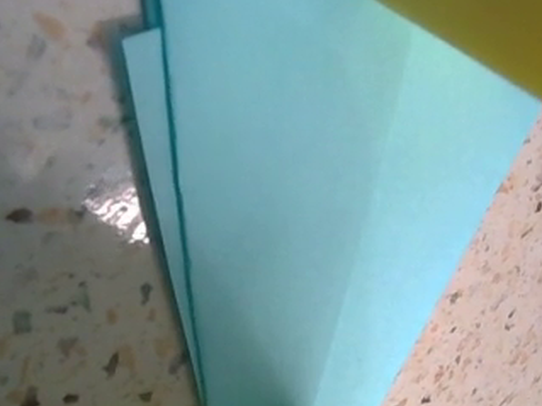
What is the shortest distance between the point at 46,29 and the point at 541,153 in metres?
0.089

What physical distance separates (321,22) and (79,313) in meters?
0.039

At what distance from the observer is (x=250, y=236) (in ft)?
0.247

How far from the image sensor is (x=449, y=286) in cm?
10.9

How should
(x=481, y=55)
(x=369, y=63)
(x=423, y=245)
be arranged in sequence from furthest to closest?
(x=423, y=245) → (x=369, y=63) → (x=481, y=55)

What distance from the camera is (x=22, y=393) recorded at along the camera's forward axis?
0.063 meters

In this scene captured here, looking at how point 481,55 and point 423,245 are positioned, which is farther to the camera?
point 423,245

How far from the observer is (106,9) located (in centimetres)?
5.7

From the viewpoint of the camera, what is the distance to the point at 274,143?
0.073 m

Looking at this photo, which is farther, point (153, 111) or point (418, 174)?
point (418, 174)

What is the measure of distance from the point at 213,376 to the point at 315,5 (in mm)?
44

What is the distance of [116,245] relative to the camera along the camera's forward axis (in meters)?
0.065

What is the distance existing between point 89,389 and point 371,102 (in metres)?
0.046

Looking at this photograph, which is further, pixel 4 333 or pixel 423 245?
pixel 423 245

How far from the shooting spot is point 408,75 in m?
0.084

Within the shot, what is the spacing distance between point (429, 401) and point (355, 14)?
73 mm

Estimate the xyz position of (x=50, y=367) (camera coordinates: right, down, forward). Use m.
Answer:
(-0.021, 0.016, 0.064)

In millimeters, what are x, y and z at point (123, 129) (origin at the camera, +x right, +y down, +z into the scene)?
(-13, -7, 61)

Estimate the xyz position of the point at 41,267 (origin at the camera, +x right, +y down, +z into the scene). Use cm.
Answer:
(-2.1, 0.6, 6.0)

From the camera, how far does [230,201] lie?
2.83 inches

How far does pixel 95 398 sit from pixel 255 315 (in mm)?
21

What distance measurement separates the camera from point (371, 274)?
0.093 metres

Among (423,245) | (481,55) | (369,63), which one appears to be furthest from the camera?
(423,245)
